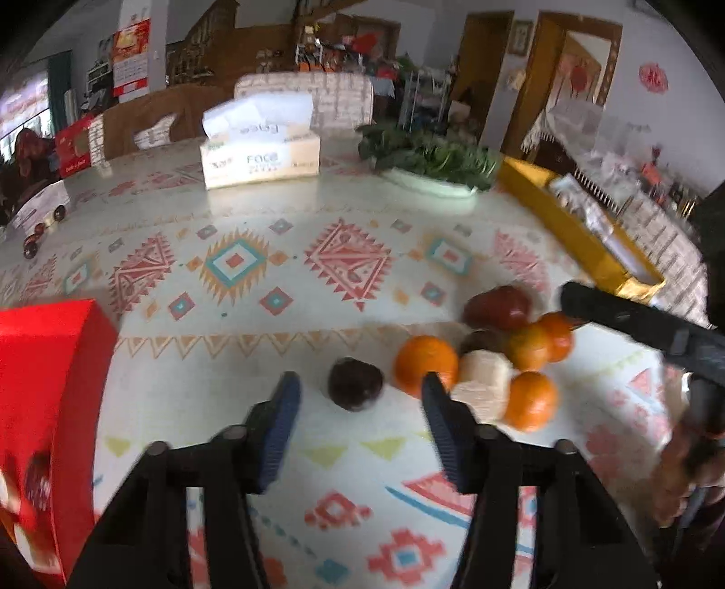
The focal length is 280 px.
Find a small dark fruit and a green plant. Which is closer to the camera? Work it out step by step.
Small dark fruit: at (353, 383), depth ≈ 12.7 cm
Green plant: at (424, 154), depth ≈ 31.2 cm
Depths: 12.7 < 31.2
Answer: small dark fruit
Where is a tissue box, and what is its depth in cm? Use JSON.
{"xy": [258, 152], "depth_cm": 25.8}
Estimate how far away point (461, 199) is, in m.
0.330
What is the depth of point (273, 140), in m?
0.259
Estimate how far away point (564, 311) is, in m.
0.116
